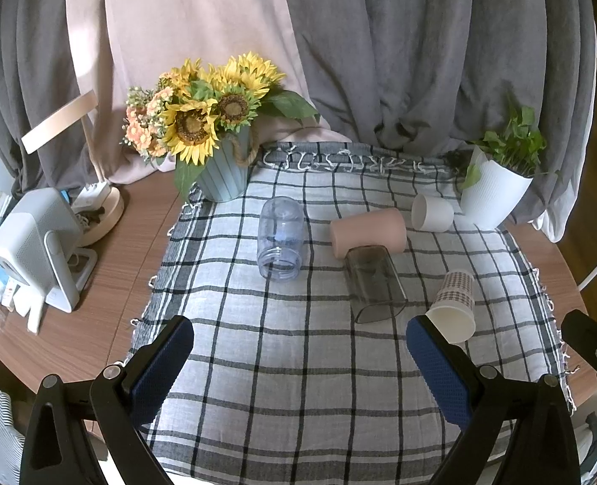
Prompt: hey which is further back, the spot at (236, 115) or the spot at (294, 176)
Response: the spot at (294, 176)

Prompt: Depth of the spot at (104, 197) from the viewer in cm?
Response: roughly 48.4 centimetres

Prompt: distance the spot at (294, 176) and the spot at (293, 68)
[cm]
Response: roughly 24.2 centimetres

